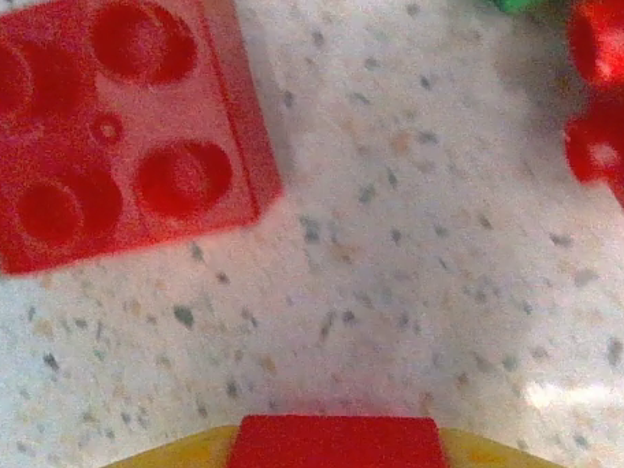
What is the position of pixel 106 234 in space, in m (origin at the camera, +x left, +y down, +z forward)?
(0.026, 0.000, 0.069)

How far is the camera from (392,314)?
88 millimetres

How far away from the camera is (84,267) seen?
0.302 ft

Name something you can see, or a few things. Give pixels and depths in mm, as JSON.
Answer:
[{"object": "upturned red lego", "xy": [91, 114], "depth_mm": 66}]

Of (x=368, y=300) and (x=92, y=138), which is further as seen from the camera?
(x=368, y=300)

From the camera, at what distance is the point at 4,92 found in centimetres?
6.7

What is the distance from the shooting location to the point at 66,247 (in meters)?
0.07

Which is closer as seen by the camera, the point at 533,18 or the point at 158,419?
the point at 533,18

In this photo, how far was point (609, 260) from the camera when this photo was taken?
82 millimetres

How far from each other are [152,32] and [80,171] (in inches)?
0.76

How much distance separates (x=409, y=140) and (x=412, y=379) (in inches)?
1.60

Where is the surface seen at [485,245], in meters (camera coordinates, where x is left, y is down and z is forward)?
(-0.028, 0.002, 0.084)

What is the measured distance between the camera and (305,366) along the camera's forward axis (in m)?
0.09

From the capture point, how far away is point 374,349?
3.55 inches

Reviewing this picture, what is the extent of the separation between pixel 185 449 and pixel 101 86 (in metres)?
0.05

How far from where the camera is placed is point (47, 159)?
2.67 inches

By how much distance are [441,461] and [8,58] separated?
77 millimetres
